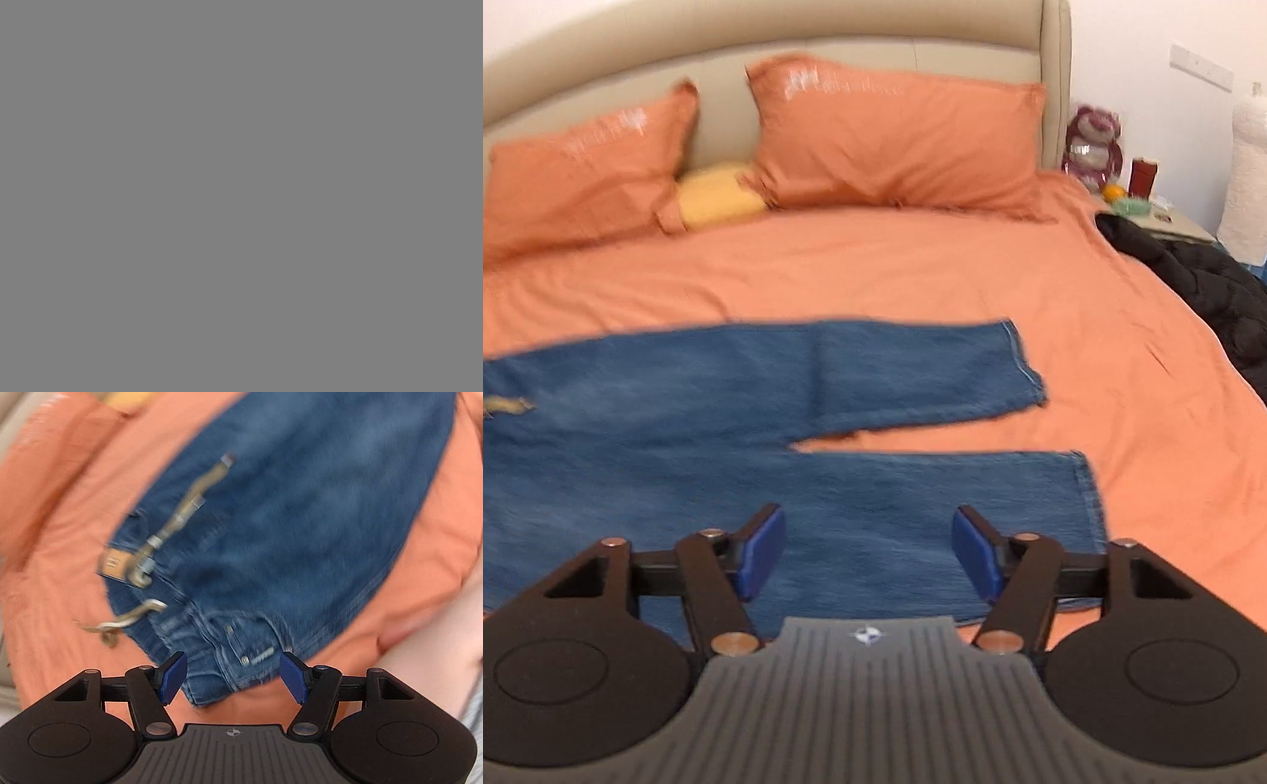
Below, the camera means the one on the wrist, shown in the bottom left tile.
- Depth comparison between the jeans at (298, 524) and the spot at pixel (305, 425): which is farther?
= spot at pixel (305, 425)
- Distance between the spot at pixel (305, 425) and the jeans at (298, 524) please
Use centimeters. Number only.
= 18.7
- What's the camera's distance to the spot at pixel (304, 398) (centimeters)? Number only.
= 34.6
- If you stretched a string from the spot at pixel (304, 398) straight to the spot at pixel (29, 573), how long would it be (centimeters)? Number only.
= 83.6
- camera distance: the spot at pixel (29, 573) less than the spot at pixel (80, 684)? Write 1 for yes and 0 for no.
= 0
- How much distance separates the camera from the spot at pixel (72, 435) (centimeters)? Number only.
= 52.0
